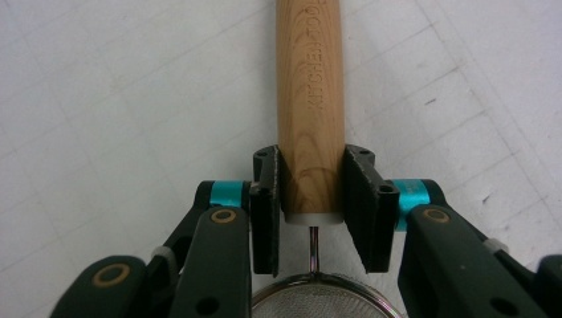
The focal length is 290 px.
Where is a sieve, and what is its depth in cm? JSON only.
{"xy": [302, 293], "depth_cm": 9.1}
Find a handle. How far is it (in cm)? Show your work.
Location: (309, 28)
Edges: (279, 113), (342, 112)
Size in pixels = √((342 − 279)² + (113 − 112)²) = 63 px
Physical size ≈ 1.9 cm
Depth = focal length × physical size ÷ size in pixels = 290 × 1.9 ÷ 63 = 8.7 cm
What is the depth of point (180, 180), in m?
0.110
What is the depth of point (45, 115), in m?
0.112
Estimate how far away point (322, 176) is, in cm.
8.3
